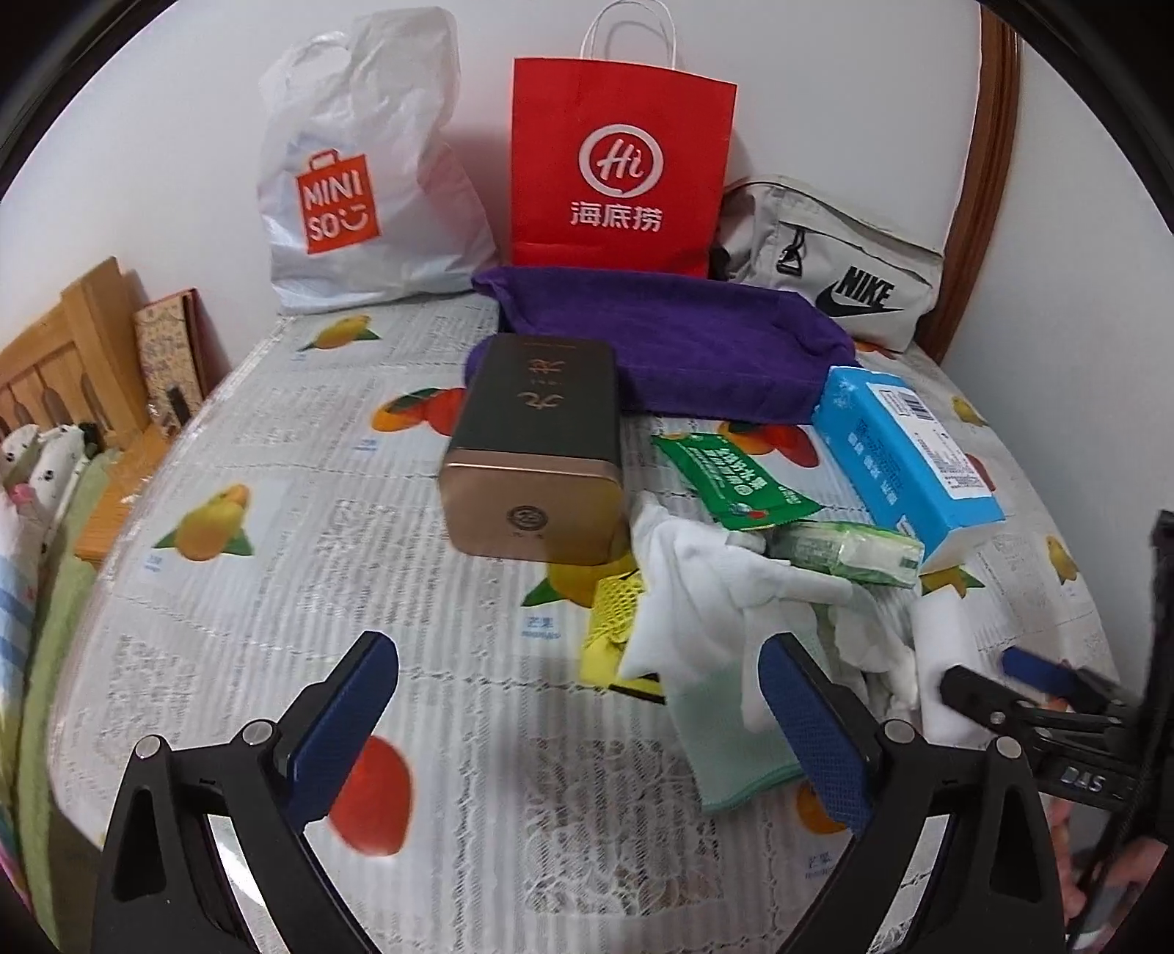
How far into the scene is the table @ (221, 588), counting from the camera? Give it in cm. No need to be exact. Roughly 19 cm from the viewpoint.
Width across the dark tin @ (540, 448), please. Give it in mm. 75 mm or so.
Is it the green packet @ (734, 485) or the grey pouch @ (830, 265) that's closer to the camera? Should be the green packet.
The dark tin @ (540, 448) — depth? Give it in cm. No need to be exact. Looks like 19 cm.
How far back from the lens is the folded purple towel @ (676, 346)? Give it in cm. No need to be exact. About 38 cm from the camera.
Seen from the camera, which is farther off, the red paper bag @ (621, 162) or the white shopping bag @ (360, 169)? It's the red paper bag.
